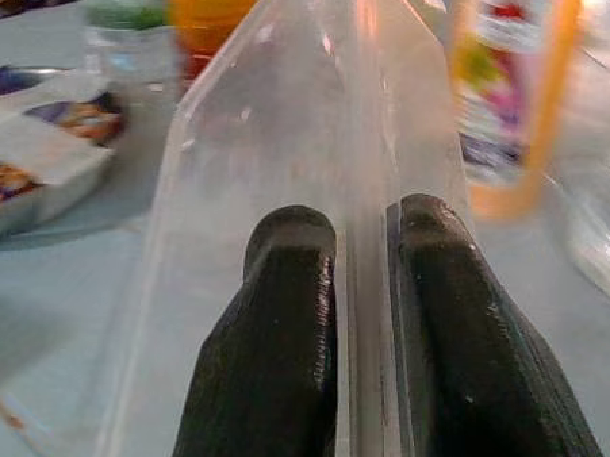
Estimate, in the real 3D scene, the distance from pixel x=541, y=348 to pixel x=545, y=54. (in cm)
About 17.2 cm apart.
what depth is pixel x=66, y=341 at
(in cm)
Somewhere near 20.9 cm.
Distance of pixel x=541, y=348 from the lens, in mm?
Maybe 66 mm.
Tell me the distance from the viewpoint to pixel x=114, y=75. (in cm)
33.4 cm from the camera.
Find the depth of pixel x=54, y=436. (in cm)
I'd estimate 17.9 cm.
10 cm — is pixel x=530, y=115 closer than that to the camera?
no
